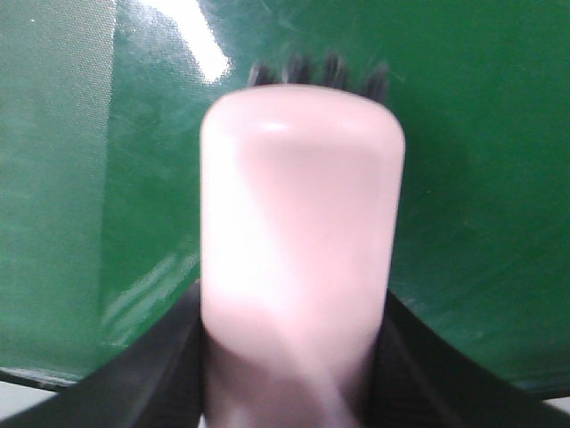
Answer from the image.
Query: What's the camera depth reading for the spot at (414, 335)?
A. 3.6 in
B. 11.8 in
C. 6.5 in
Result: A. 3.6 in
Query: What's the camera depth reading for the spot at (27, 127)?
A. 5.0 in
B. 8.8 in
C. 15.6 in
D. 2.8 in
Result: B. 8.8 in
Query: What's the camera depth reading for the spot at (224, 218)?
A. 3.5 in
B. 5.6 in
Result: A. 3.5 in
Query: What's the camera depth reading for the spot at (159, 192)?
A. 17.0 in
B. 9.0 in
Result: B. 9.0 in
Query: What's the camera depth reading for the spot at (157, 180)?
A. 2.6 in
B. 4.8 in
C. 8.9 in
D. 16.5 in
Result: C. 8.9 in
